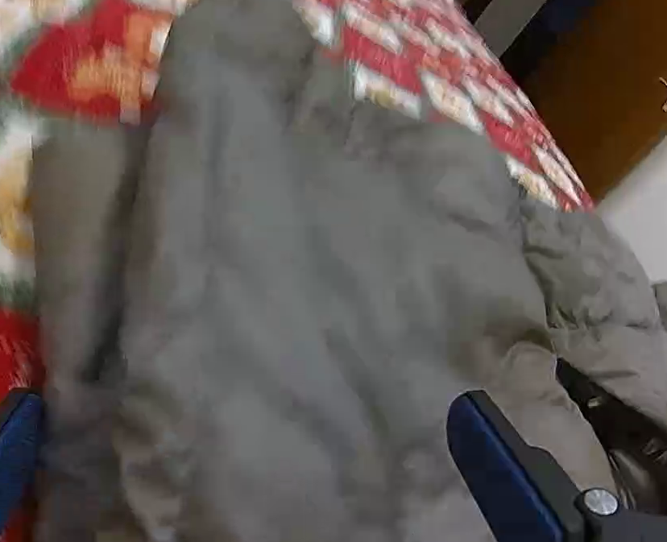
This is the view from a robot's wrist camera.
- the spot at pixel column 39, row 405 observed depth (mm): 91
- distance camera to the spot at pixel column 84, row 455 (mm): 91
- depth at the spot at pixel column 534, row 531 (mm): 74
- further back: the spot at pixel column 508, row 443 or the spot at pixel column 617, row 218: spot at pixel column 617, row 218
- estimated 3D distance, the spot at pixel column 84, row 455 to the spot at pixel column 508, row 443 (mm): 87
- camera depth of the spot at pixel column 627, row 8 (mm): 1952
